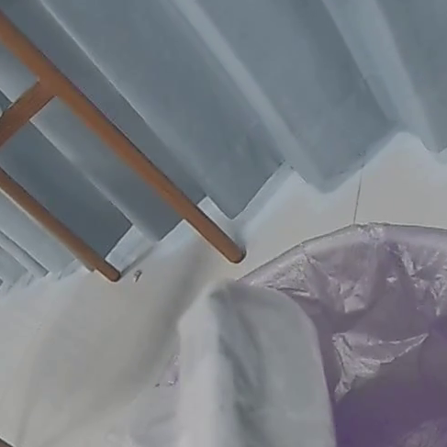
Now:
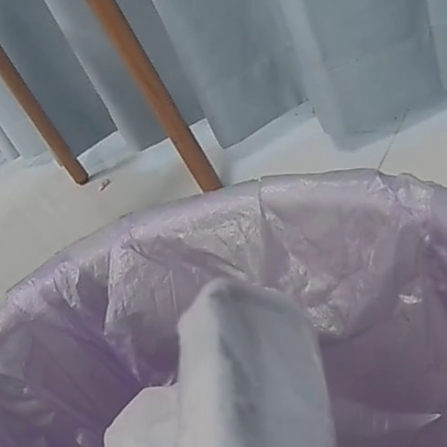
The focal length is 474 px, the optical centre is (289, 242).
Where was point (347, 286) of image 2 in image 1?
[360, 282]
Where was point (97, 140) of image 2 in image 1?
[118, 239]
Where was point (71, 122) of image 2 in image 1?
[91, 230]
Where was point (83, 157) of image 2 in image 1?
[111, 257]
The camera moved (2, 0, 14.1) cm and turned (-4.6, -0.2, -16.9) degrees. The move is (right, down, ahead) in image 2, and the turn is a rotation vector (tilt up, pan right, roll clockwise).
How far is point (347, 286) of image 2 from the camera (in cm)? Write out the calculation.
Match in image 1: (360, 282)
Lens distortion: small
Without the rotation = (360, 282) rotated by (4.6, 0.2, 16.9) degrees = (352, 263)
Shift in y = 263 - 286 = -23 px
Pixels from centre = 263 - 242 = 21 px
Depth = (focal length * move down - pixels from centre * move ahead) / shift = (474 * 0 - 21 * 14.1) / (-23) = (0 - 296.1) / (-23) = -296.1 / (-23) = 12.9 cm
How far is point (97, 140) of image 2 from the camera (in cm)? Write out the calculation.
Match in image 1: (118, 239)
Lens distortion: too large to triangulate
Depth ≈ 84.8 cm
